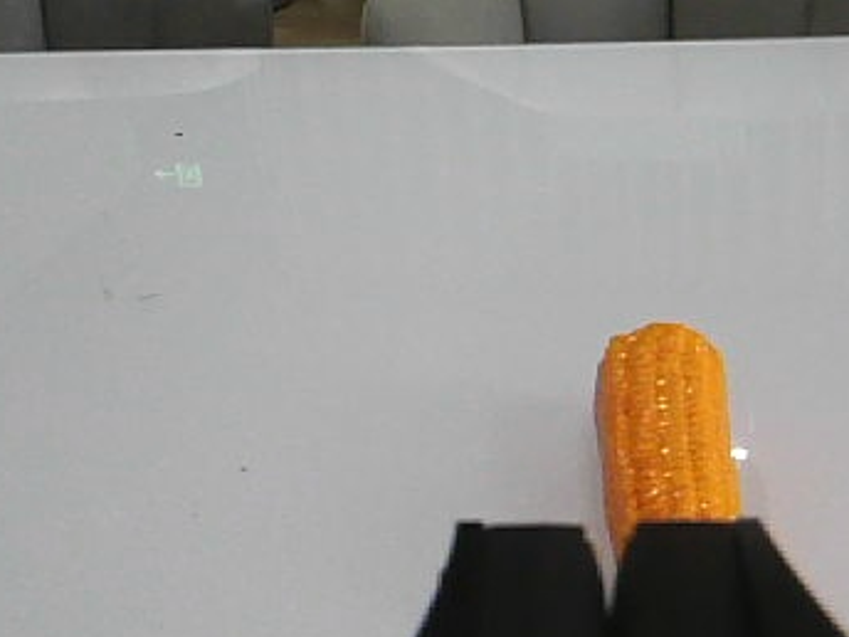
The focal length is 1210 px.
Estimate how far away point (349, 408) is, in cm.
47.0
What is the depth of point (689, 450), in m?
0.370
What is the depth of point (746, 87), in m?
0.797
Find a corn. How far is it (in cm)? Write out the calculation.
Pixel: (660, 376)
Opposite edges: (600, 443), (728, 428)
Span in the image = √((728 − 600)² + (443 − 428)²) = 129 px
True span ≈ 4.1 cm
Depth = focal length × true span ÷ span in the image = 1210 × 4.1 ÷ 129 = 38.5 cm
